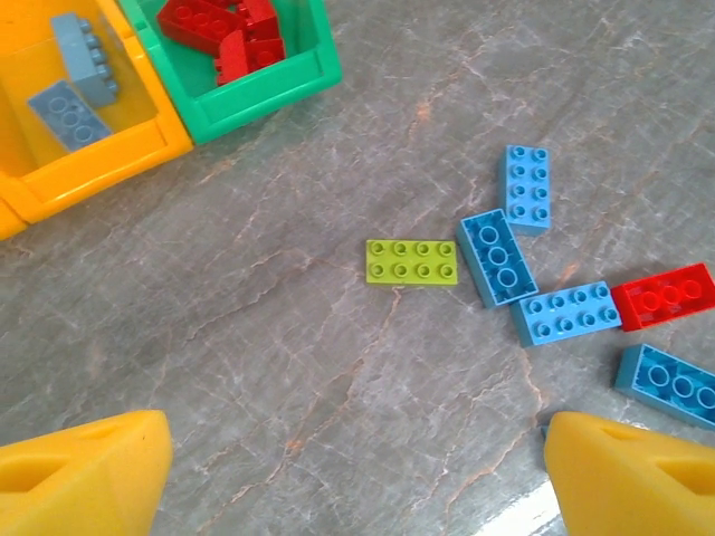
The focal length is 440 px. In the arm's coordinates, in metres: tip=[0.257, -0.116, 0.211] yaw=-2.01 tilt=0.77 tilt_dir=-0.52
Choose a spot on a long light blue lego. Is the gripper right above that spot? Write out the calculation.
Long light blue lego: pixel (664, 382)
Going straight down, the gripper lands at: (337, 418)
Offset right in the picture ≈ 0.208 m
Offset up in the picture ≈ 0.020 m
Picture right, in the arm's axes = (cos(yaw), sin(yaw)) = (cos(-2.01), sin(-2.01)) = (-0.425, -0.905)
Picture up, in the arm's axes = (-sin(yaw), cos(yaw)) = (0.905, -0.425)
Move = offset right × picture right + offset up × picture up = 0.208 × (-0.425, -0.905) + 0.020 × (0.905, -0.425) = (-0.070, -0.197) m
Goal = tip + move = (0.257, -0.116) + (-0.070, -0.197) = (0.187, -0.313) m
Distance to move = √((-0.070)² + (-0.197)²) = 0.209 m
Lined up (within 0.02 m)? 0.209 ≥ 0.02, so no
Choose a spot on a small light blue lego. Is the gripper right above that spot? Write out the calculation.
Small light blue lego: pixel (525, 178)
Going straight down, the gripper lands at: (337, 418)
Offset right in the picture ≈ 0.137 m
Offset up in the picture ≈ 0.166 m
Picture right, in the arm's axes = (cos(yaw), sin(yaw)) = (cos(-2.01), sin(-2.01)) = (-0.425, -0.905)
Picture up, in the arm's axes = (-sin(yaw), cos(yaw)) = (0.905, -0.425)
Move = offset right × picture right + offset up × picture up = 0.137 × (-0.425, -0.905) + 0.166 × (0.905, -0.425) = (0.092, -0.195) m
Goal = tip + move = (0.257, -0.116) + (0.092, -0.195) = (0.349, -0.311) m
Distance to move = √(0.092² + (-0.195)²) = 0.216 m
Lined up (within 0.02 m)? 0.216 ≥ 0.02, so no
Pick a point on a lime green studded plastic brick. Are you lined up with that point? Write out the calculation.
Lime green studded plastic brick: pixel (396, 261)
Going straight down, the gripper lands at: (337, 418)
Offset right in the picture ≈ 0.041 m
Offset up in the picture ≈ 0.104 m
Picture right, in the arm's axes = (cos(yaw), sin(yaw)) = (cos(-2.01), sin(-2.01)) = (-0.425, -0.905)
Picture up, in the arm's axes = (-sin(yaw), cos(yaw)) = (0.905, -0.425)
Move = offset right × picture right + offset up × picture up = 0.041 × (-0.425, -0.905) + 0.104 × (0.905, -0.425) = (0.077, -0.081) m
Goal = tip + move = (0.257, -0.116) + (0.077, -0.081) = (0.334, -0.197) m
Distance to move = √(0.077² + (-0.081)²) = 0.112 m
Lined up (within 0.02 m)? 0.112 ≥ 0.02, so no
